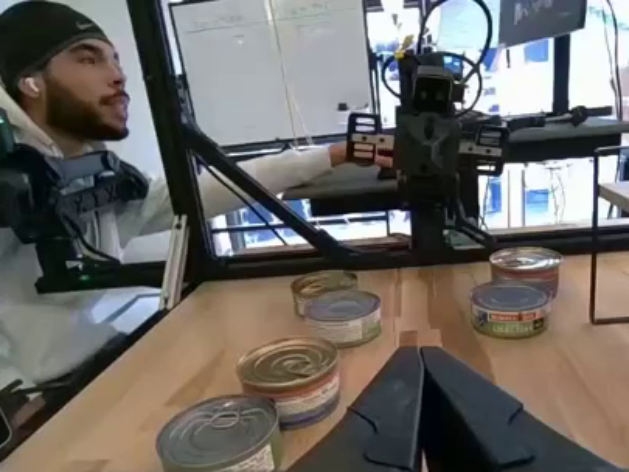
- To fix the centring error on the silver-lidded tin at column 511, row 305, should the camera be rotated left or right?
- right
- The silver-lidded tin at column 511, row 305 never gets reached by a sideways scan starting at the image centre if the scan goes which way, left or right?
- left
